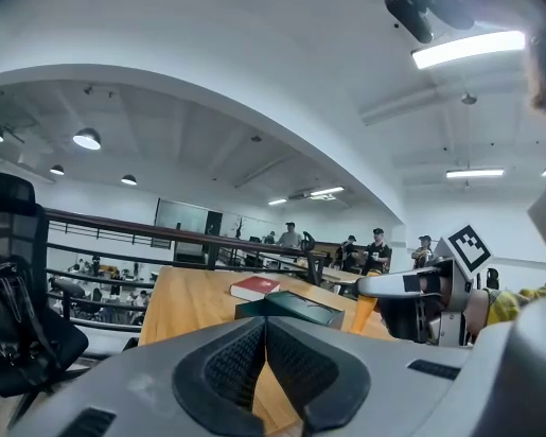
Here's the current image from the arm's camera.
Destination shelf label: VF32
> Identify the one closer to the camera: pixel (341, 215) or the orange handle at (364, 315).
The orange handle at (364, 315).
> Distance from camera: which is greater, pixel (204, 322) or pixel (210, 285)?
Pixel (210, 285).
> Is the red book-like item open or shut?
The red book-like item is shut.
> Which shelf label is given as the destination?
The destination shelf label is VF32.
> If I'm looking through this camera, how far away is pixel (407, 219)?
388.3 cm.
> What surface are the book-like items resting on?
A wooden table
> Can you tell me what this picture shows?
A gripper with black fingers points toward a wooden table holding a red book-like item and a dark green one, with another gripper device at the right and several people in the background of a large white room.
